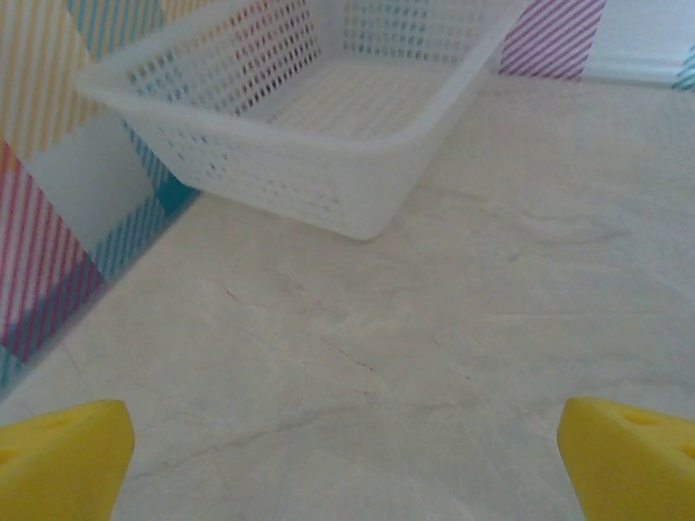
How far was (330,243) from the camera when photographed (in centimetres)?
31.2

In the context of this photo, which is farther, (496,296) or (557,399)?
(496,296)

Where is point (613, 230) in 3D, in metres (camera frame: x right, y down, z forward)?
(0.191, -0.022, 0.296)

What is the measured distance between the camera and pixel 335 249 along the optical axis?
1.010ft

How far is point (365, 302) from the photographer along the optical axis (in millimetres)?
272

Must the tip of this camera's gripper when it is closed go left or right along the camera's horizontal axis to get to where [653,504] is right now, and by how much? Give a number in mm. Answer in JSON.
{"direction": "right", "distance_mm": 49}

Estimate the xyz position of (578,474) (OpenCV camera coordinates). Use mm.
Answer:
(49, 44, 87)

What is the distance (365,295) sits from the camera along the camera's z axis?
10.86 inches

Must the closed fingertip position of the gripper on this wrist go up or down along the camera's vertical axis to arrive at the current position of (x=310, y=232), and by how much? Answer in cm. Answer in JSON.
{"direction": "up", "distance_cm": 5.7}

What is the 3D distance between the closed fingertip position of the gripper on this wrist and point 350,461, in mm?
129

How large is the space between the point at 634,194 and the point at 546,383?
0.189 m

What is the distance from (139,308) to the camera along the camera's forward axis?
28.5 centimetres

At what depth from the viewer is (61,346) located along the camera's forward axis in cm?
26.9

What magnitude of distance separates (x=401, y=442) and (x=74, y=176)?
299 mm

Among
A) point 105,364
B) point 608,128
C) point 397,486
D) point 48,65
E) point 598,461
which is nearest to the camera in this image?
point 598,461

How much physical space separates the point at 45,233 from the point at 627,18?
1.822 feet

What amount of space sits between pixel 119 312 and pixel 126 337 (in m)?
0.024

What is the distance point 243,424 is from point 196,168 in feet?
0.601

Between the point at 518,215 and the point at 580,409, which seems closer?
the point at 580,409

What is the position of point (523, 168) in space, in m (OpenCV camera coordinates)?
(0.152, -0.078, 0.354)

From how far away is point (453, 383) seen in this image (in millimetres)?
229

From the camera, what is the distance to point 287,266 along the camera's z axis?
30.0cm

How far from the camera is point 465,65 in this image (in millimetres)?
270

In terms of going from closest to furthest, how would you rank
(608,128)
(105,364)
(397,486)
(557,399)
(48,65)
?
(397,486)
(557,399)
(105,364)
(48,65)
(608,128)

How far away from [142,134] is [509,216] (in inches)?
10.56

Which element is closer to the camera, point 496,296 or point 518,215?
point 496,296

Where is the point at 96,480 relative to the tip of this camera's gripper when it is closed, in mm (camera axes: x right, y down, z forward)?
(-48, 7, -11)
